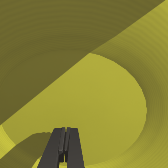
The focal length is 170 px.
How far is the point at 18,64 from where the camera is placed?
0.092 metres

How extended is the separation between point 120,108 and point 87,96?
2.3 centimetres

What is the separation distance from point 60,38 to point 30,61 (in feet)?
0.075

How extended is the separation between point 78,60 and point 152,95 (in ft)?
0.160

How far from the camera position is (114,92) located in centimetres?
10.2

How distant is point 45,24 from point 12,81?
42 mm

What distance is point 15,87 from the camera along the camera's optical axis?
0.329 ft

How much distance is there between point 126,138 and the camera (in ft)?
0.398

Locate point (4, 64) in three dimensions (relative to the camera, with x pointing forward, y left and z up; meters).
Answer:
(0.090, 0.043, 0.010)

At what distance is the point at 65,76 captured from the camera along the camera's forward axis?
0.097 metres

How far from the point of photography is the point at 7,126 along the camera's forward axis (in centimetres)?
11.6

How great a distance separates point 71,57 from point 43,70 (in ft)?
0.060

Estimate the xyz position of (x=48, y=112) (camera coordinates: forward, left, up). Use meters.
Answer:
(0.110, 0.023, -0.018)

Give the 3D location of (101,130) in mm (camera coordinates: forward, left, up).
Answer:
(118, -12, -32)

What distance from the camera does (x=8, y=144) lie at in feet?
0.403

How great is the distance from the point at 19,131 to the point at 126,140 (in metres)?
0.077

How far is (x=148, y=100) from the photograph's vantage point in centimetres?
10.4

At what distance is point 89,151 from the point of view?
12.9cm
